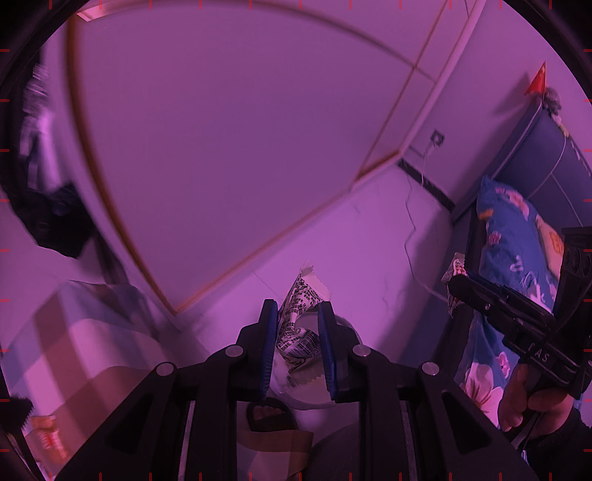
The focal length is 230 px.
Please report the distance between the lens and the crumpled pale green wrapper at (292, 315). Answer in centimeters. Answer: 11 centimeters
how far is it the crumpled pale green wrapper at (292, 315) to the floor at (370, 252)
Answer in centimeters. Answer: 83 centimeters
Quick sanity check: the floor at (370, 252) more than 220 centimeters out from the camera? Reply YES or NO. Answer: NO
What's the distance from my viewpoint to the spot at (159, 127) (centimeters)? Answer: 16 centimeters
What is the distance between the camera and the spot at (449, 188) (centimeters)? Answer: 122 centimeters
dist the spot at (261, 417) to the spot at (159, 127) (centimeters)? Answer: 60 centimeters
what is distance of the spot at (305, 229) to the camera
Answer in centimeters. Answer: 83 centimeters
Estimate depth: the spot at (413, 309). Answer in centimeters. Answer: 79 centimeters
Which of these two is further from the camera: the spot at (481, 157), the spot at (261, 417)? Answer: the spot at (481, 157)
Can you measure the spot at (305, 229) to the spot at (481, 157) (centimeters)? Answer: 119 centimeters
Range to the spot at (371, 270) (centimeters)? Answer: 84 centimeters
